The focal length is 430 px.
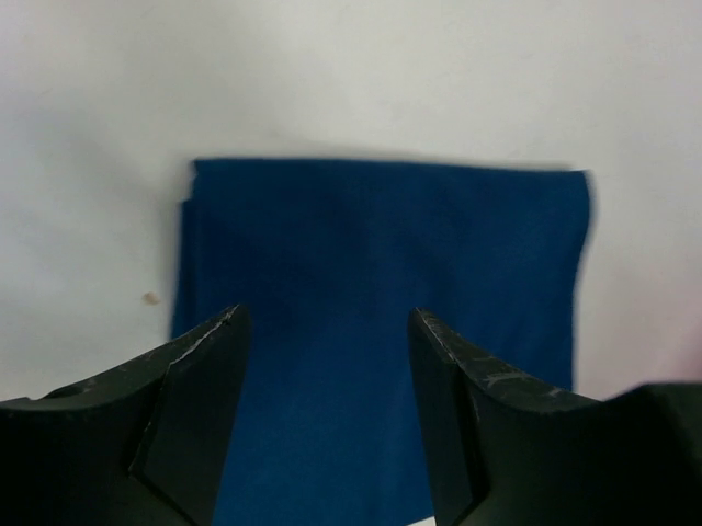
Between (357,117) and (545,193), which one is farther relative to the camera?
(545,193)

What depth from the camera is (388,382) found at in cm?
23.6

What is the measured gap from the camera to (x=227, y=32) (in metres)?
0.173

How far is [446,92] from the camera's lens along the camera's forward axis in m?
0.215

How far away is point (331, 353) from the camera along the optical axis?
21.8cm

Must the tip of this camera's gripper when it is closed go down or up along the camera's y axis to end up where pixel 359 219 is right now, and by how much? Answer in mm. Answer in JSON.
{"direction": "up", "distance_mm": 40}

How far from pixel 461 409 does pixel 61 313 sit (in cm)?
16.3

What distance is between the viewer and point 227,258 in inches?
7.50

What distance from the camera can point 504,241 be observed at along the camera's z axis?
24.7cm

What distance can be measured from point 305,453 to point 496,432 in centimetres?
18.2

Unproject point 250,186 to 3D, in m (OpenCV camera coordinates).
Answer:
(-0.040, -0.035, 0.189)

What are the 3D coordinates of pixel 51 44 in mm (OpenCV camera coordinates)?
(-105, -80, 153)

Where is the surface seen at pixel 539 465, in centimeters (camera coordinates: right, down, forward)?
(2.5, 2.5, 5.4)

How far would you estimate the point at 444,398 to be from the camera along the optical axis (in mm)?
94

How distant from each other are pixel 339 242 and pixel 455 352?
4.63 inches

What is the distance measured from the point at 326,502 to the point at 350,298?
0.380ft

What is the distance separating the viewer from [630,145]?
27.2cm

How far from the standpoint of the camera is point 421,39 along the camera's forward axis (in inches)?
8.07

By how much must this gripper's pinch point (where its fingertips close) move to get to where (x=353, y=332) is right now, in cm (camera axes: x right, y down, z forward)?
(1.1, 1.7, 7.1)

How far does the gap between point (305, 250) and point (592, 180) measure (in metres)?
0.189

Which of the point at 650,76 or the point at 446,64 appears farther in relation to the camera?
the point at 650,76

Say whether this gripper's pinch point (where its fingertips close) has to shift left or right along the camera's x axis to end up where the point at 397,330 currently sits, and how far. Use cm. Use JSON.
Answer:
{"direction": "right", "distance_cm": 3.5}

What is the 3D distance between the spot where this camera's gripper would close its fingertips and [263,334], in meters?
0.065

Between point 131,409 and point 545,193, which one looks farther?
point 545,193

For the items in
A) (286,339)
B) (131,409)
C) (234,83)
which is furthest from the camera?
(286,339)

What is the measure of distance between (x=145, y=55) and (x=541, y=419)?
18.1 cm

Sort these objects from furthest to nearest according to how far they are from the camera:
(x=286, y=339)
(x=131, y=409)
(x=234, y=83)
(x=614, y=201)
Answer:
1. (x=614, y=201)
2. (x=286, y=339)
3. (x=234, y=83)
4. (x=131, y=409)
